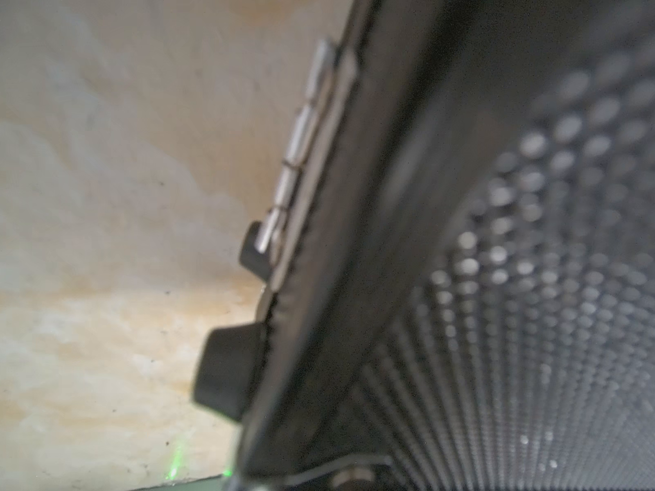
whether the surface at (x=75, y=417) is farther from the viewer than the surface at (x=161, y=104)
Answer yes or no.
Yes.
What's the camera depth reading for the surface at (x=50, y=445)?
Approx. 13.5 centimetres.
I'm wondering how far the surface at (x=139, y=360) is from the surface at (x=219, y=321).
Approx. 3.7 centimetres.
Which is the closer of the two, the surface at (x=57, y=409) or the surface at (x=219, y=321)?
The surface at (x=219, y=321).
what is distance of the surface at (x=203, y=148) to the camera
Approx. 7.1 centimetres.
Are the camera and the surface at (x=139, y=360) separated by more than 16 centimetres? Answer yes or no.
No.
